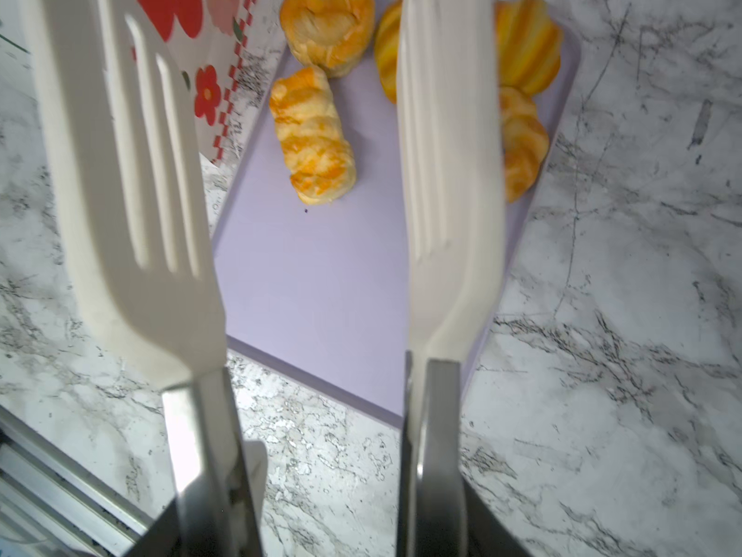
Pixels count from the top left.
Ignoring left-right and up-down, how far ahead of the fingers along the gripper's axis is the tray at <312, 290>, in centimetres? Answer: 20 centimetres.
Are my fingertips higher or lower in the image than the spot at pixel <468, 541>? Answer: Higher.
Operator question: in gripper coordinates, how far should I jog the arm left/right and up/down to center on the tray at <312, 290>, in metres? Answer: 0.02 metres left, 0.06 metres down.
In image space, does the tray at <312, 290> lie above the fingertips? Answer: Yes.
